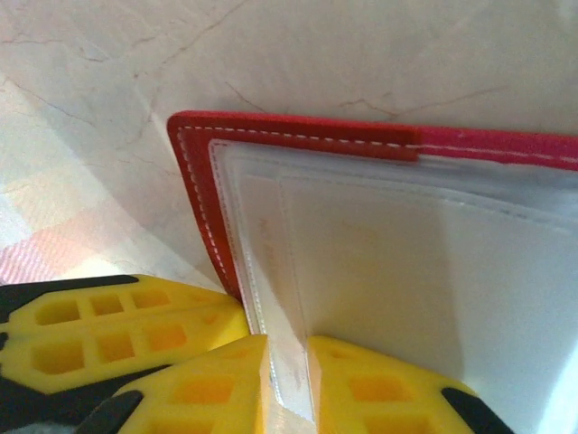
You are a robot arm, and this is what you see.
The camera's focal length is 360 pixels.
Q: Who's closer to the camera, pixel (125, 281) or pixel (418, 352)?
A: Between pixel (125, 281) and pixel (418, 352), the one more in the foreground is pixel (418, 352).
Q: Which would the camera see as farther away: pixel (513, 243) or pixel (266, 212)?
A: Comparing pixel (513, 243) with pixel (266, 212), the object at greater depth is pixel (266, 212).
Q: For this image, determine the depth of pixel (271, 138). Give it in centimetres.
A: The camera sees pixel (271, 138) at a depth of 7.0 centimeters.
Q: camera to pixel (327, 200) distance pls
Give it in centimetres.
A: Looking through the camera, pixel (327, 200) is about 6.9 centimeters away.
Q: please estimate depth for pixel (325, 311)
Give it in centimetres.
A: Relative to the camera, pixel (325, 311) sits at a depth of 8.4 centimeters.
